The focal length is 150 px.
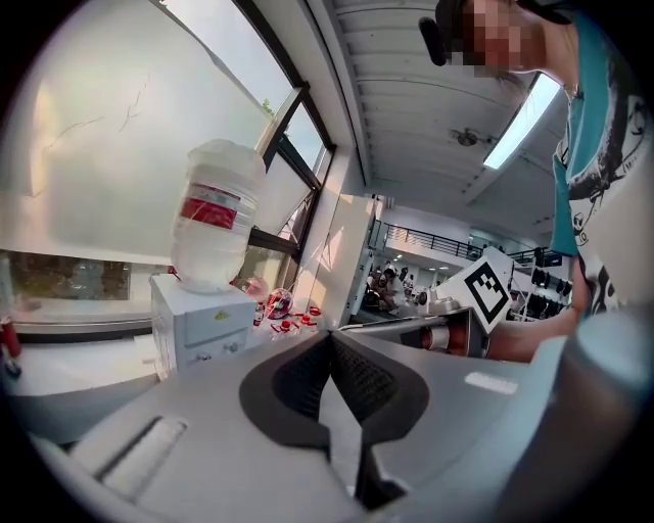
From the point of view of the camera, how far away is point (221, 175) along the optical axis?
13.09 inches

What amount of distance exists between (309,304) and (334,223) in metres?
0.962

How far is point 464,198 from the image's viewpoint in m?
2.203

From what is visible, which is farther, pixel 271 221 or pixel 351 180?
pixel 351 180

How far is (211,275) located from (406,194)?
3227 mm

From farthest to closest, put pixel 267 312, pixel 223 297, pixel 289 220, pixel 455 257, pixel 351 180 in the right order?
1. pixel 455 257
2. pixel 351 180
3. pixel 289 220
4. pixel 267 312
5. pixel 223 297

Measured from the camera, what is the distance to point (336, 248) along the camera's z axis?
1656mm

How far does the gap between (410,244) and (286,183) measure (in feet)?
22.354

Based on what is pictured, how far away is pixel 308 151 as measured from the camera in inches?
62.73

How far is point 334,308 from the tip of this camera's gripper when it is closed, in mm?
1555

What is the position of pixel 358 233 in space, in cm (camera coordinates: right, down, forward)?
(31.2, -27.4, 159.7)

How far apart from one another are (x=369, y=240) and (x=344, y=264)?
68.5 cm

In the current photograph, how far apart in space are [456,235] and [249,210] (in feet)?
26.960

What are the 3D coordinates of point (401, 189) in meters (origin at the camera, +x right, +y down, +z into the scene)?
(1.403, -1.354, 2.679)

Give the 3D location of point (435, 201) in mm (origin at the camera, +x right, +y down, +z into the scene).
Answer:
(2139, -1151, 2614)

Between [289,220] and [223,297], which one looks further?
[289,220]

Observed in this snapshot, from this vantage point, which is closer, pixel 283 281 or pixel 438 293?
pixel 438 293

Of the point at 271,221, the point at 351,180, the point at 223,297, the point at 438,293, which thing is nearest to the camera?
the point at 438,293

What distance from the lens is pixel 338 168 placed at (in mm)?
1759

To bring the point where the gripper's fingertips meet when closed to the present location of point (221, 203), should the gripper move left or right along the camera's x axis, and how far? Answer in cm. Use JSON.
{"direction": "left", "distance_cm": 29.4}

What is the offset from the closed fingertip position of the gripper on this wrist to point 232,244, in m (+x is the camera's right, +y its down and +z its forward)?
(-0.290, -0.096, 0.300)

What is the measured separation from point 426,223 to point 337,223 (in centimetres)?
636.1

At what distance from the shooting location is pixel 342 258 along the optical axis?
63.87 inches

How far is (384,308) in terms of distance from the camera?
10.026ft

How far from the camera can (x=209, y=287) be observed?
1.271 feet

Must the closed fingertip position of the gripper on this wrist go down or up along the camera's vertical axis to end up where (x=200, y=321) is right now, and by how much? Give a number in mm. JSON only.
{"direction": "down", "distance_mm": 110}

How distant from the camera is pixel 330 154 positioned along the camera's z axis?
1803 millimetres
